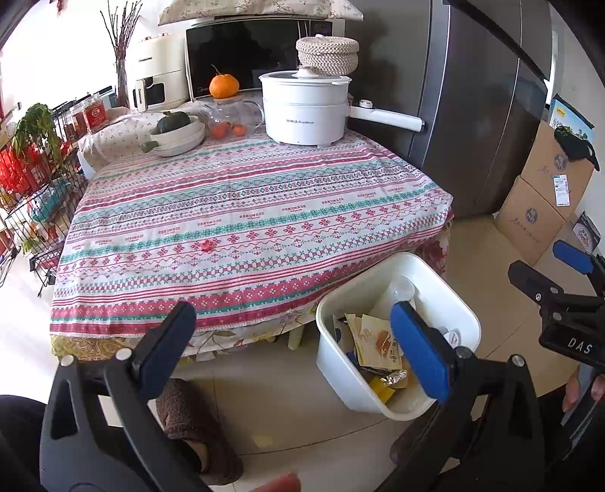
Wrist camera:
Work out how far the squash at <172, 121> is from the camera's viewpoint. Answer in centimetres. Answer in JSON.

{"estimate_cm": 51.0}

How much more distant from the viewpoint is the white pot at <306, 110> than point <181, 420>? Answer in centimetres. Answer in JSON.

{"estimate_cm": 15.8}

Give me the depth of the patterned tablecloth at <242, 212>. Answer in centimetres. Answer in JSON.

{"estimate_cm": 37.8}

the depth at point <281, 319>? Answer in centimetres. Answer in JSON.

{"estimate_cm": 29.8}

Check whether the distance from the camera to the orange at <225, 85> is below 30 cm. Answer in JSON.

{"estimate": false}

how far away is the white bin at <446, 288> from the camera in this shot
Answer in centimetres. Answer in JSON.

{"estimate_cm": 32.2}

